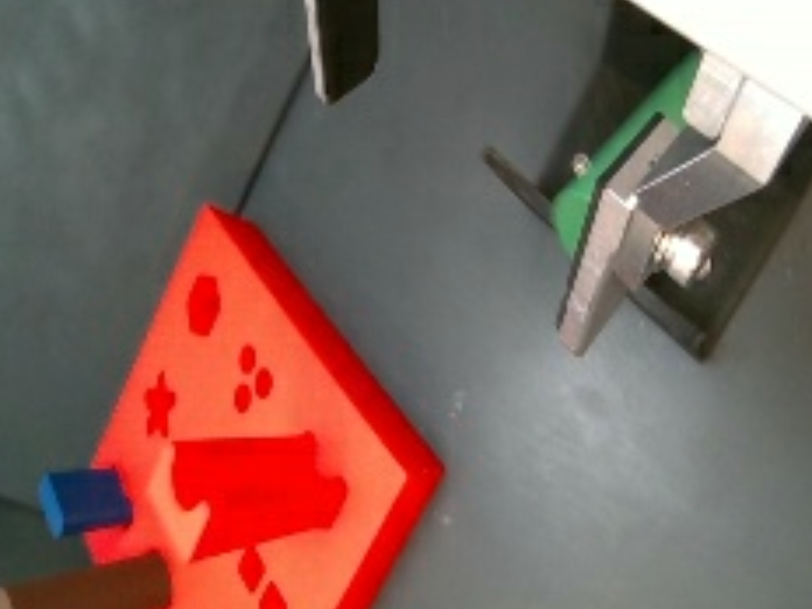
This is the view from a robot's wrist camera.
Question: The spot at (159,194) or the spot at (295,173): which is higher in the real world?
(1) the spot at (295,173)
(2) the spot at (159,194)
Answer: (2)

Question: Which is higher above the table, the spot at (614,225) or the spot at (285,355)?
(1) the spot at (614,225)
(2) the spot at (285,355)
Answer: (1)

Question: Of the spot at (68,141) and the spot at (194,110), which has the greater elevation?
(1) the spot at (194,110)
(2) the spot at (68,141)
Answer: (2)

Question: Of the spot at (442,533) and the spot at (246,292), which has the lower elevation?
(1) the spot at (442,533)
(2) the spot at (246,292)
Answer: (1)

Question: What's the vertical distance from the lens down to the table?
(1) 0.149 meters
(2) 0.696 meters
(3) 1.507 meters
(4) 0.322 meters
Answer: (4)

